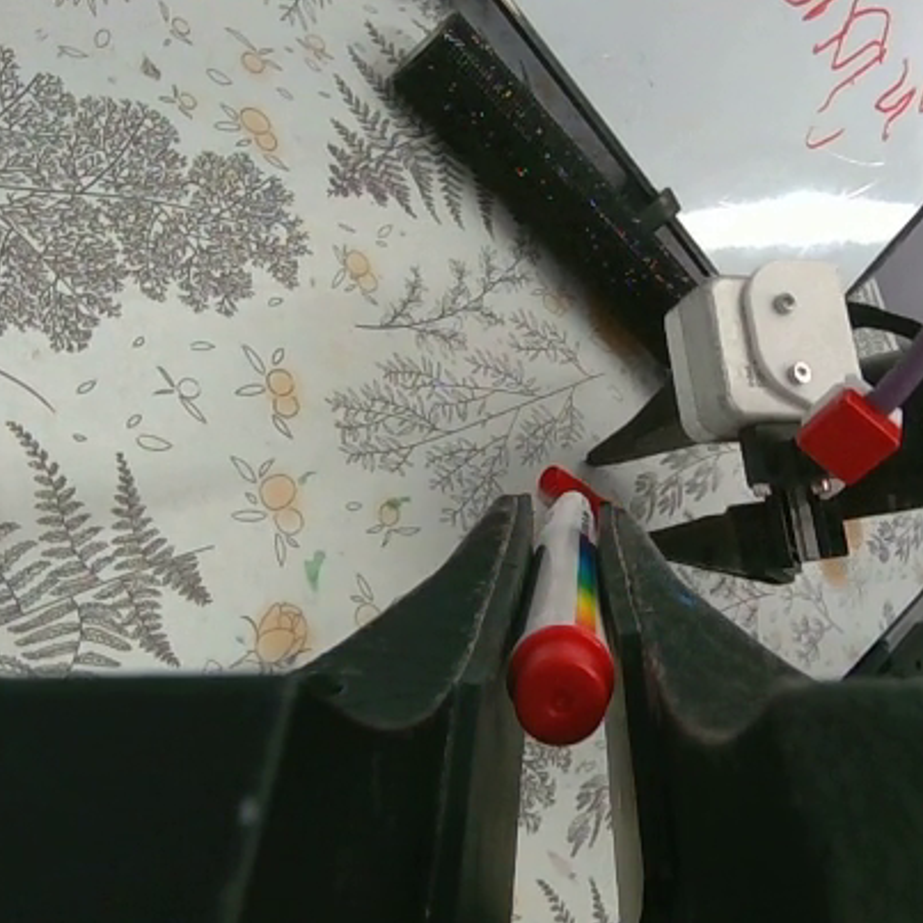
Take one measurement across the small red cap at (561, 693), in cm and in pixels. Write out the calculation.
True span ≈ 1.1 cm
Endpoints: (561, 626), (561, 745)
Apparent span = 745 - 626 = 119 px
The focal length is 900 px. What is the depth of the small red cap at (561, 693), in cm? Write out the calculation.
Depth = focal length × true span / apparent span = 900 × 1.1 / 119 = 8.3 cm
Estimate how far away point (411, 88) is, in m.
0.36
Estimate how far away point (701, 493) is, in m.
0.46
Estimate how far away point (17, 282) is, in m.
0.24
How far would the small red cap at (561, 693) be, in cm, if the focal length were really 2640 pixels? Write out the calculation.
Depth = focal length × true span / apparent span = 2640 × 1.1 / 119 = 24.4 cm
